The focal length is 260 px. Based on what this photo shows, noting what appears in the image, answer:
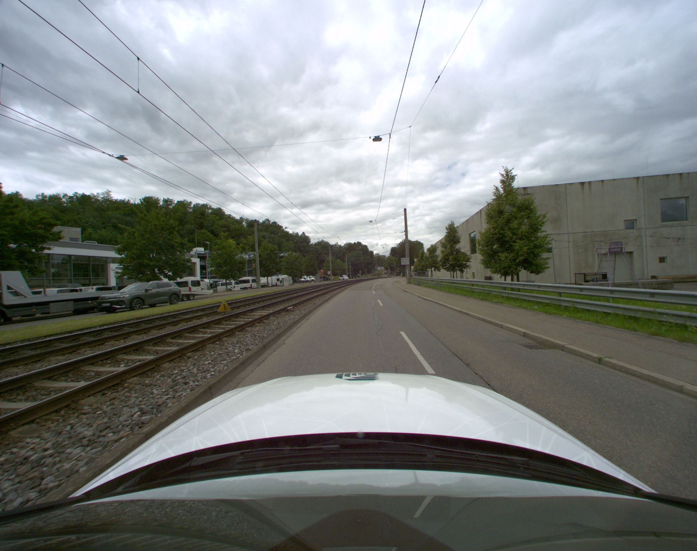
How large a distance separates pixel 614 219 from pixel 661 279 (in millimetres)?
4786

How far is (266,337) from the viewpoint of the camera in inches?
235

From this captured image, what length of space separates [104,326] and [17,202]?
46.8 feet

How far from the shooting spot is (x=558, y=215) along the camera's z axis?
19.3 metres

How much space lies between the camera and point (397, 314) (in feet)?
32.3

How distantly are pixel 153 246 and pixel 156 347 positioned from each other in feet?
77.9

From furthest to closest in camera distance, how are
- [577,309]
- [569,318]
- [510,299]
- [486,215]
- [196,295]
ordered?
[196,295] > [486,215] > [510,299] > [577,309] > [569,318]

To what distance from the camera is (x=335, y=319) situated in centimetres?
888

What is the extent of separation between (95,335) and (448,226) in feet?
84.0

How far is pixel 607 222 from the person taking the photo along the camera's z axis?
18.8 metres

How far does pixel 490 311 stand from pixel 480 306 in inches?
55.0

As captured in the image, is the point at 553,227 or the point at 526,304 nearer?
the point at 526,304

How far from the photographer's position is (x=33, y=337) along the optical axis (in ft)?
23.6

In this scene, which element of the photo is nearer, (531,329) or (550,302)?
(531,329)

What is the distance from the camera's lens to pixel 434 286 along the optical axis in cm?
2369

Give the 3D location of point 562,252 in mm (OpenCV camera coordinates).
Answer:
(15424, -1551, 19249)

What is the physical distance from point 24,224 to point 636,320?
2814cm

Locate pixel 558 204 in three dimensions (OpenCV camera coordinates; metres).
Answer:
(15.18, -5.03, 19.27)

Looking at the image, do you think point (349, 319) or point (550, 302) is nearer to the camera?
point (349, 319)

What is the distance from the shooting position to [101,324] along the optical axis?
29.8 ft

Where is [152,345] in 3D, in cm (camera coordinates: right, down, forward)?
(-472, 166, 613)

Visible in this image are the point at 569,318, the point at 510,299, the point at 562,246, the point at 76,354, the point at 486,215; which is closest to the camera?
the point at 76,354

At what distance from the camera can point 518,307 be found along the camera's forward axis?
1018 centimetres
